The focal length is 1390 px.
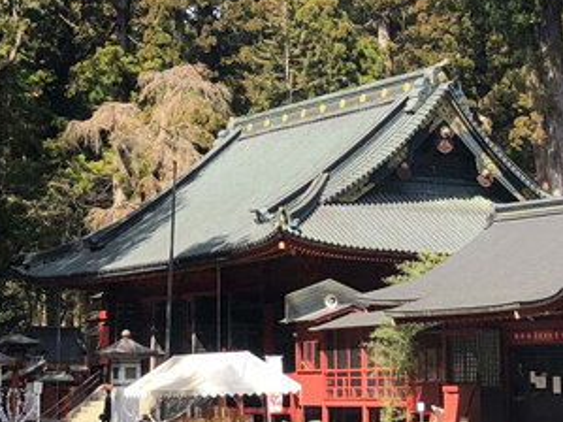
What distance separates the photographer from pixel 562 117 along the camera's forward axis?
185 feet

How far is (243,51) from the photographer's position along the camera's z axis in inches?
2678

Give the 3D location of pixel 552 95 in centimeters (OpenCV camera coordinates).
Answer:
(1101, -470, 5700)

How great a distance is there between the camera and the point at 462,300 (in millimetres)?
34235

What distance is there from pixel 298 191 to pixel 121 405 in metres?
9.90

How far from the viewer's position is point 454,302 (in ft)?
112

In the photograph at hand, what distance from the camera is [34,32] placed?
6063 cm

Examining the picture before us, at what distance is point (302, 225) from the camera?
41761 mm

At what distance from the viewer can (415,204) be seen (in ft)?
152

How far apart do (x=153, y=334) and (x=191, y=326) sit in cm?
178

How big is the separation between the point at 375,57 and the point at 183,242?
21761mm

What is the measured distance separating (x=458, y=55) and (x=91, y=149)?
16.3 meters

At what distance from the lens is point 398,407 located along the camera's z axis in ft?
118

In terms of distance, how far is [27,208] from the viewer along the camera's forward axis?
53.9 meters

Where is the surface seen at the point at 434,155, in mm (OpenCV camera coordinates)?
(5197, -1892, 47764)

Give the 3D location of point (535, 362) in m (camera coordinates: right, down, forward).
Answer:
(6.62, 3.97, 36.44)

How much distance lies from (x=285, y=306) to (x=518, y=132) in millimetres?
20182

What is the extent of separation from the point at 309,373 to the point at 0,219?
653 inches
